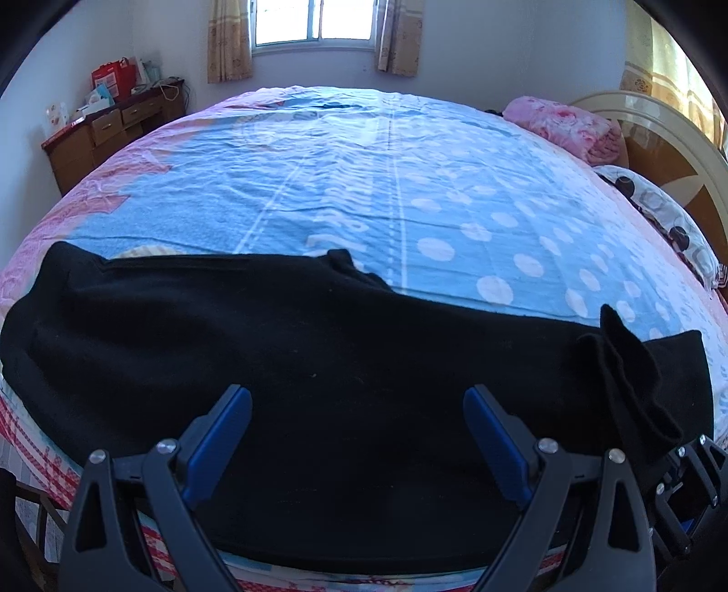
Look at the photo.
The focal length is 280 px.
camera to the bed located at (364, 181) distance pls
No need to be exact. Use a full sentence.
Relative to the camera, the bed located at (364, 181) sits at a depth of 272 mm.
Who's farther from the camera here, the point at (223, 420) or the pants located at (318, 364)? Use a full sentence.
Of the pair the point at (223, 420) and the pants located at (318, 364), the one farther out is the pants located at (318, 364).
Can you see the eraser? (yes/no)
No.
